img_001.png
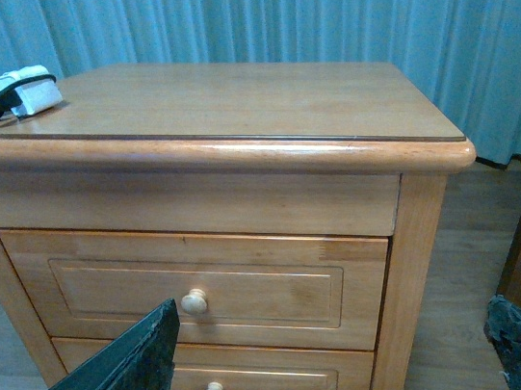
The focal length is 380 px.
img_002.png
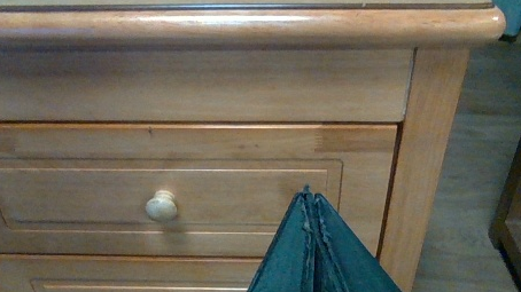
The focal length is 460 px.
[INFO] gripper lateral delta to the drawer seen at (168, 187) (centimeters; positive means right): -8.4
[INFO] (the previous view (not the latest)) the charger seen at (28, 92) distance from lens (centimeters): 32.9
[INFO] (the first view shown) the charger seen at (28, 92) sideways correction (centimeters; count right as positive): -24.2
